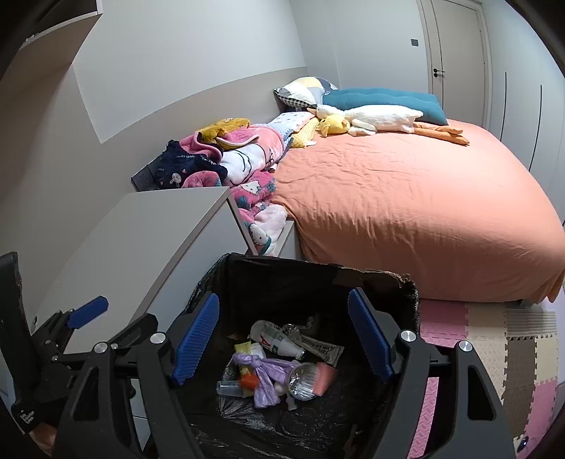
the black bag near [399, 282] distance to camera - 29 cm
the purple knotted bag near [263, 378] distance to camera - 39 cm
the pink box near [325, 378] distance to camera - 36 cm
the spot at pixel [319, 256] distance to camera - 87 cm
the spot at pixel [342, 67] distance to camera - 199 cm
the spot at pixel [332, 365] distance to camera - 40 cm
